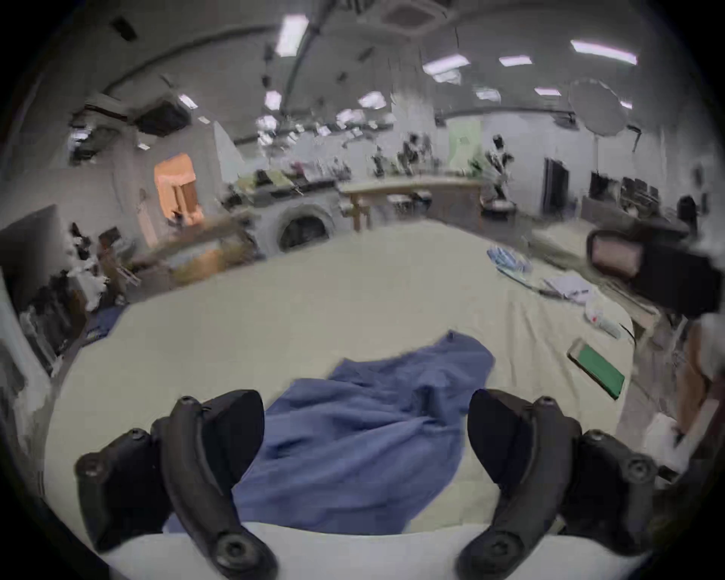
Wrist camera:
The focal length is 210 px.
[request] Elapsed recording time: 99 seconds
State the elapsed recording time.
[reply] 99 seconds
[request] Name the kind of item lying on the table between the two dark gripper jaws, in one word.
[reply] Cloth
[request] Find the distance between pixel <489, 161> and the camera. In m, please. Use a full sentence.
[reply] By my estimate, pixel <489, 161> is 2.90m from the camera.
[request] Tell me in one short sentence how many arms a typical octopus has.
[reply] A typical octopus has eight arms.
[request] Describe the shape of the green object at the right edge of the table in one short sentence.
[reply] It is a flat rectangle.
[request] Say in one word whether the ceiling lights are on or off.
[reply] On
